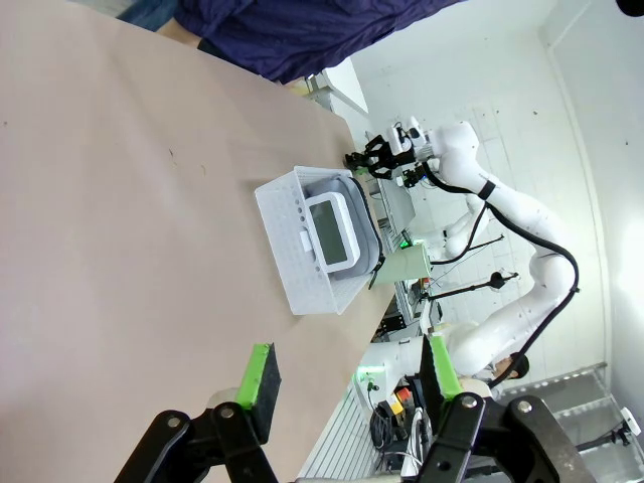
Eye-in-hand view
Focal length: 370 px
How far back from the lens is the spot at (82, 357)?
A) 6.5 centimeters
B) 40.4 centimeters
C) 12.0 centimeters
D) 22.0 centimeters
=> D
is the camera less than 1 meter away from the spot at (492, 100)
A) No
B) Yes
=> A
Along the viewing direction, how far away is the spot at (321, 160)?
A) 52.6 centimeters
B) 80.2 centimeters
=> B
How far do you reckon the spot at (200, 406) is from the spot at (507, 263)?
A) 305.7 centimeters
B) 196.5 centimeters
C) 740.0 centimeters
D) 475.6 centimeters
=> A
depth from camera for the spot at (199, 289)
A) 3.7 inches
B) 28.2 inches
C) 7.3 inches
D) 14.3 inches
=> D
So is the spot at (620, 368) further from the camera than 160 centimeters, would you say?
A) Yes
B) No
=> A
